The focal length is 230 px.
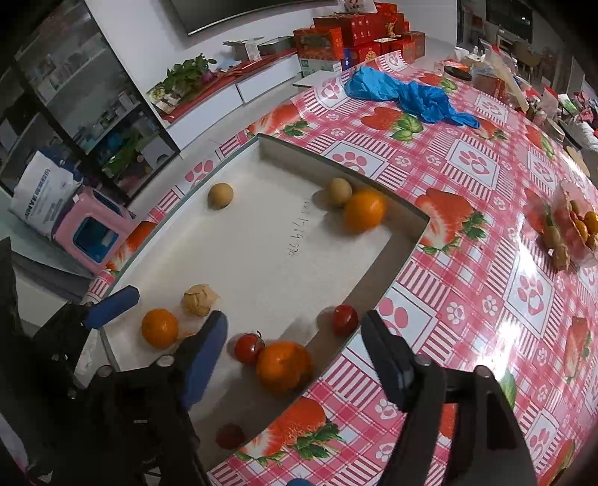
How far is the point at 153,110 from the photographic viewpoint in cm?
94.9

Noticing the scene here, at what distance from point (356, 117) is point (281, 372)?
0.329m

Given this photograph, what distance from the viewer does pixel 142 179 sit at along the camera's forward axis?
1.169 metres

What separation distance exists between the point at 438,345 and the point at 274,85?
1.877 meters

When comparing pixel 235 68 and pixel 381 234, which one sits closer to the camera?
pixel 381 234

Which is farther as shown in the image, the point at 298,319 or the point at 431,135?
the point at 431,135

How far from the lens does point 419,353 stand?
0.148m

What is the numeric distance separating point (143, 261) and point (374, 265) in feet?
0.784

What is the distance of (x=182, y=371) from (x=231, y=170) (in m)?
0.231

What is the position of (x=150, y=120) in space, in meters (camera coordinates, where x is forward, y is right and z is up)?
(0.983, -0.843, 0.798)

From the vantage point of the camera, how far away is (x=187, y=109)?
3.571ft

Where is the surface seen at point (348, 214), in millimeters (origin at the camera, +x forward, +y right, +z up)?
(188, 46, 35)

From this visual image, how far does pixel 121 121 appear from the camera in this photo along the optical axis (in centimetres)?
86.7

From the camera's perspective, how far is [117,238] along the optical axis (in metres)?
0.947

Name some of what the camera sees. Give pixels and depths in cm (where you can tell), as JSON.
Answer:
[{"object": "blue plastic bag", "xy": [407, 95], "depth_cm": 27.2}, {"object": "pink stool", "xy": [93, 236]}]

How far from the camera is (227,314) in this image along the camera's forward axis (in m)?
0.193

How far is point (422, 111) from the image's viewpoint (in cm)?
25.7

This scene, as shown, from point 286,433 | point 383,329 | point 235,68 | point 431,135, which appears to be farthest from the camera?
point 235,68
